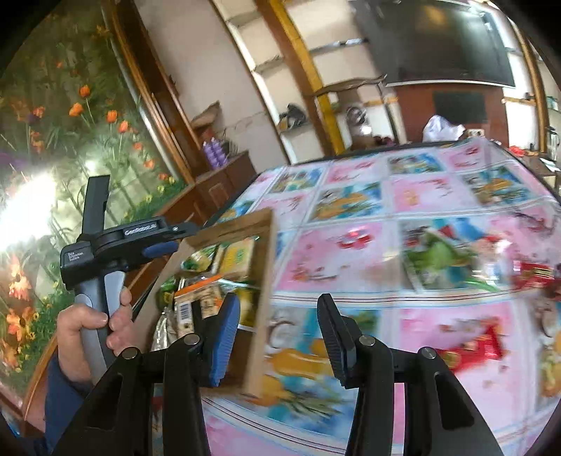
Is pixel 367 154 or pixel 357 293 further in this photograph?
pixel 367 154

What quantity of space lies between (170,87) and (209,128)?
0.48m

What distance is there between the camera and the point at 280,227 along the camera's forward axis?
385mm

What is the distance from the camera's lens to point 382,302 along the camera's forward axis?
188mm

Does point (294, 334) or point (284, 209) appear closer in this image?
point (294, 334)

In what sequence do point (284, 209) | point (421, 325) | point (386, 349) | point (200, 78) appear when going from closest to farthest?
point (386, 349) → point (421, 325) → point (284, 209) → point (200, 78)

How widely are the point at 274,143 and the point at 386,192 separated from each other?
144.5cm

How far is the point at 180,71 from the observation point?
51.85 inches

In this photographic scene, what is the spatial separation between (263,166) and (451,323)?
5.839 feet

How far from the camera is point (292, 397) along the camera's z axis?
0.15 m

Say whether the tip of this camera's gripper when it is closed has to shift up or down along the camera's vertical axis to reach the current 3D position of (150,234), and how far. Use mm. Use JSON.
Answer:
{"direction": "up", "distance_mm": 44}

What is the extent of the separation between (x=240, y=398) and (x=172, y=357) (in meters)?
0.14

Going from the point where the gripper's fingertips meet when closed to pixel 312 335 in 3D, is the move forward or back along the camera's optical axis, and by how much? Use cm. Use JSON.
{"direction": "forward", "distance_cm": 6.4}

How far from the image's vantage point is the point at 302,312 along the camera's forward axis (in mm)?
222

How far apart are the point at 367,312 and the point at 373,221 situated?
152 mm

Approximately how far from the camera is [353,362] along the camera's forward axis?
0.07 metres

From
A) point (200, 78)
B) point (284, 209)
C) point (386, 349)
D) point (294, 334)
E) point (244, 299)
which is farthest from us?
point (200, 78)

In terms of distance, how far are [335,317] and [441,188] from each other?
34.7cm

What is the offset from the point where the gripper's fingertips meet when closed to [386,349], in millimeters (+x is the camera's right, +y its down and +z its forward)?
(40, 4, -63)

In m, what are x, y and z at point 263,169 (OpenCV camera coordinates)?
(-0.111, -0.621, 1.757)

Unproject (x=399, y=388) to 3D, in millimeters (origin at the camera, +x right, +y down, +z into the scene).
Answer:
(95, 112, 117)

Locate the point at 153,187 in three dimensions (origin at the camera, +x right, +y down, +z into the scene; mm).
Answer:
(-762, -339, 1144)

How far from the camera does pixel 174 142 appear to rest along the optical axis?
1.23m

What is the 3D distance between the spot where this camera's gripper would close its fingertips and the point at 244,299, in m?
0.10

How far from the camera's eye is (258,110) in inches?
57.04

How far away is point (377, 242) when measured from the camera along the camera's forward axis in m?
0.26
